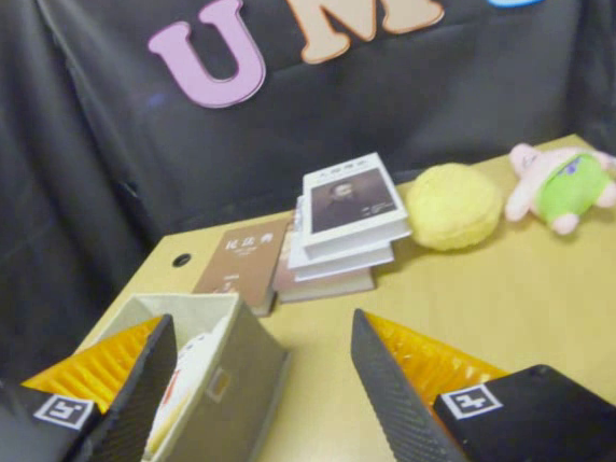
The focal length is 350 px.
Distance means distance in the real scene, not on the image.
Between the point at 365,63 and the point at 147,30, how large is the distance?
2.010 feet

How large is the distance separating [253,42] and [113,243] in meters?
0.780

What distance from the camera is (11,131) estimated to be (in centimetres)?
66.8

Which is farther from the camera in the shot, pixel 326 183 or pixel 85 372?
pixel 326 183

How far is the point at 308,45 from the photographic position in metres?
0.723

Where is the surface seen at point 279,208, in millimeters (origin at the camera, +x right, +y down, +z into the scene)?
(-87, -78, 1078)

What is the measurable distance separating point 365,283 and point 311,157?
1.693 feet

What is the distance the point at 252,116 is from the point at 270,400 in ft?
2.548

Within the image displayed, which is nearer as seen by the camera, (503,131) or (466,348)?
(466,348)

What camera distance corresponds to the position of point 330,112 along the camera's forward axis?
83.9 centimetres

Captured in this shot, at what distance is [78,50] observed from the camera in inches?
30.78

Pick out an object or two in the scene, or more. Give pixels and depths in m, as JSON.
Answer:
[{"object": "wooden table", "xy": [536, 301], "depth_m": 0.403}]

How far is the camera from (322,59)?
0.742 m

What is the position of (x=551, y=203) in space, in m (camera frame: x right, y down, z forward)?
(0.372, -0.032, 0.444)

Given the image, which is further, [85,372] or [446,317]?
[446,317]

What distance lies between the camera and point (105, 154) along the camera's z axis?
0.960 m

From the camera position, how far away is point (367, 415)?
370 millimetres

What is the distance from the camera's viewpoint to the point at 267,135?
0.924m
